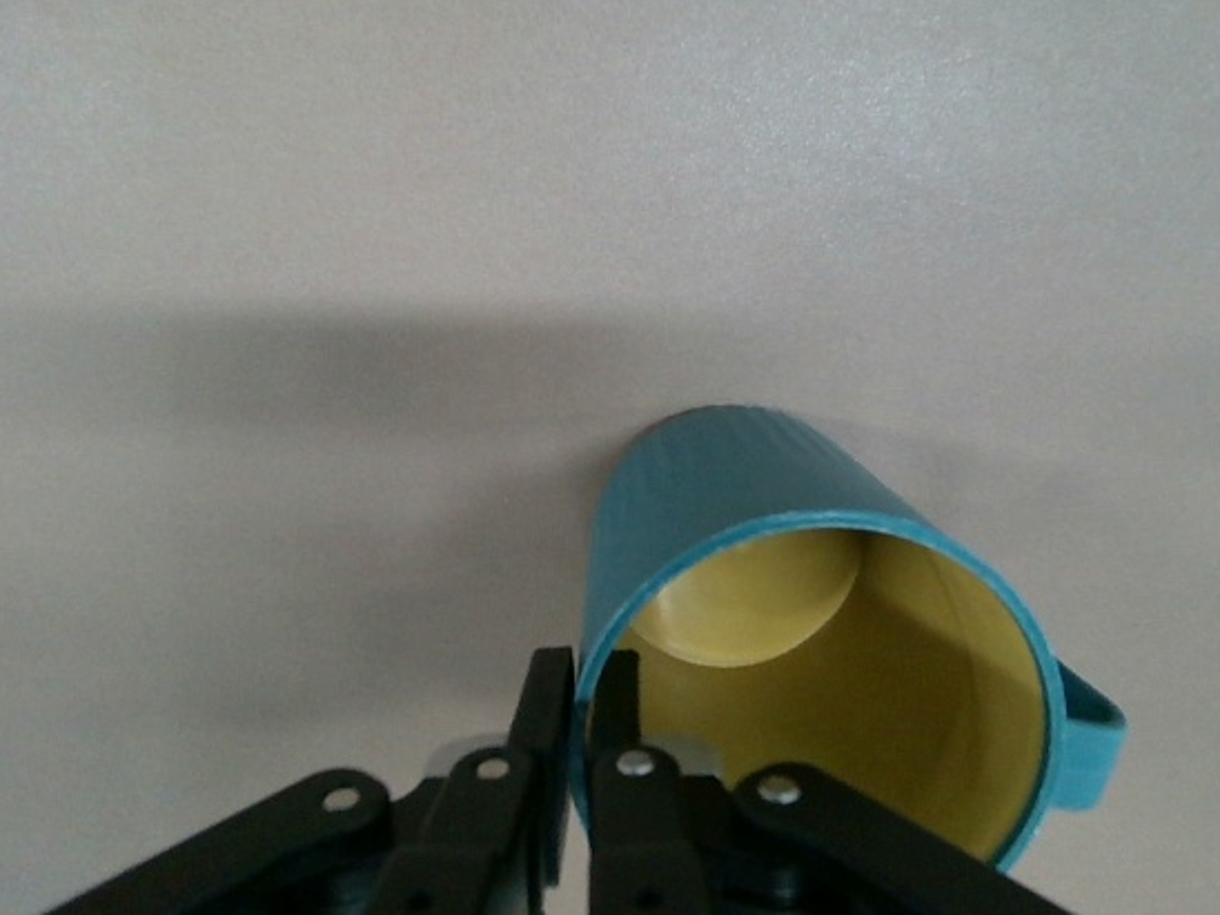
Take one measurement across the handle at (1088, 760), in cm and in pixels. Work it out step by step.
Real size ≈ 2.1 cm
Edge pixels: (1086, 810), (1092, 685)
Size in pixels = √((1092 - 1086)² + (810 - 685)²) = 125 px
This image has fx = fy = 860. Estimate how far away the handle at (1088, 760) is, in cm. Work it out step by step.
Distance from the camera = focal length · real size / size in pixels = 860 · 2.1 / 125 = 14.4 cm
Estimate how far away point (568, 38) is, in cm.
20.9
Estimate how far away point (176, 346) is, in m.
0.222
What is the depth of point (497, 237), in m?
0.217
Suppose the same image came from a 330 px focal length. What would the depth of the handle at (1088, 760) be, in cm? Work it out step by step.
Distance from the camera = focal length · real size / size in pixels = 330 · 2.1 / 125 = 5.5 cm
